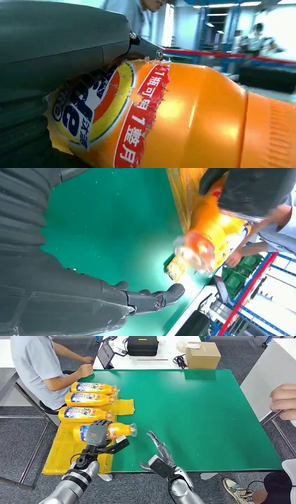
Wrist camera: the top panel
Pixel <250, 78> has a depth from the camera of 716 millimeters.
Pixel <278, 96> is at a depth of 614 millimeters.
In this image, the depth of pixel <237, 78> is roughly 750 millimeters.
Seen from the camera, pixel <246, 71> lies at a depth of 725 millimeters.
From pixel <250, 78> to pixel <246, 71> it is 33 millimeters.
